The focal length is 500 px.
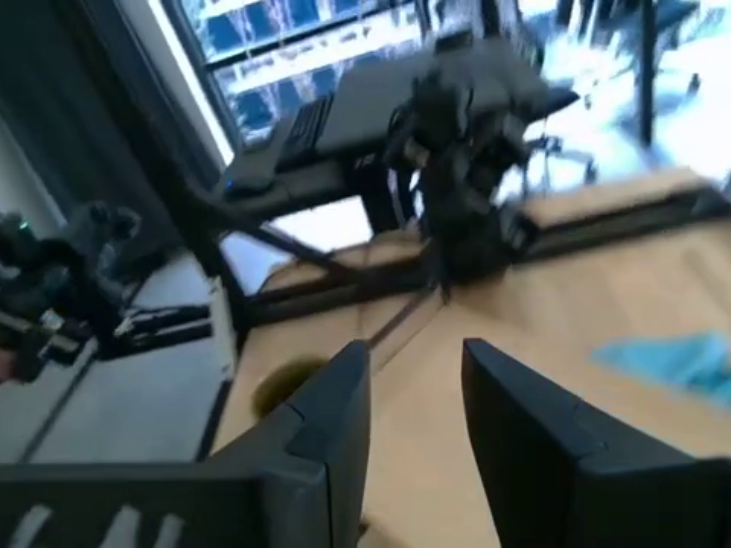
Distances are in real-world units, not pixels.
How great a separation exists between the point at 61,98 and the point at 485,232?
2909 millimetres

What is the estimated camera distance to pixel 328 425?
0.217 ft

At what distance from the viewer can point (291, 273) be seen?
88.5 centimetres

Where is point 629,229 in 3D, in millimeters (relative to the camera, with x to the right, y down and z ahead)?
(388, -66, 713)

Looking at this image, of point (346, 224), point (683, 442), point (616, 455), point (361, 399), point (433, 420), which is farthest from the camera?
point (346, 224)

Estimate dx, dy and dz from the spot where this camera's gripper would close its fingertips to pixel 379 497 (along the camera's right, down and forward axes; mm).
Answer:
(-3, 137, 235)

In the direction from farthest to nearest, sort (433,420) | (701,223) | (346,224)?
(346,224) > (701,223) > (433,420)

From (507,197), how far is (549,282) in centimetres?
20.1

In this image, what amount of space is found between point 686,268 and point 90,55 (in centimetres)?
74.7

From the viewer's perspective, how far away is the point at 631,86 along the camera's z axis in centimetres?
286.8

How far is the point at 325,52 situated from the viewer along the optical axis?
205.0 cm

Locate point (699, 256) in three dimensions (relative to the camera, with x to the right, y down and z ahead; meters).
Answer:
(0.435, -0.023, 0.629)

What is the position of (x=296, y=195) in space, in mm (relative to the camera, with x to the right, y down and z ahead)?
(-153, -174, 1104)

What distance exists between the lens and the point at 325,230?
1082 millimetres

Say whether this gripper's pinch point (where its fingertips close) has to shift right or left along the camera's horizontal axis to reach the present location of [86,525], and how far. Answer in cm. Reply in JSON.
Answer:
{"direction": "left", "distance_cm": 3.3}

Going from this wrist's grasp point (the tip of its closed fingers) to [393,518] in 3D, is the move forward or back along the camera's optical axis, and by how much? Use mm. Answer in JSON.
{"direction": "forward", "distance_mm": 219}

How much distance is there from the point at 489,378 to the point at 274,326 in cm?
73.7

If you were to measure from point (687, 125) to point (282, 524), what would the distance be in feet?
10.477

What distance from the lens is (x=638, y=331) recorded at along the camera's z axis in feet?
1.849

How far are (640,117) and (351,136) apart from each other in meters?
2.204

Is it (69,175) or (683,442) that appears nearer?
(683,442)

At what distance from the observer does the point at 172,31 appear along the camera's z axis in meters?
2.349

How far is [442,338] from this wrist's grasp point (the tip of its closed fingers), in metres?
0.346

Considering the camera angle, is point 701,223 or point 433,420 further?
point 701,223

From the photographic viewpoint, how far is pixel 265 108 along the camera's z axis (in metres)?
2.349

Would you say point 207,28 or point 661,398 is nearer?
point 661,398

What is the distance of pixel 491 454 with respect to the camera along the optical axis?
3.40 inches
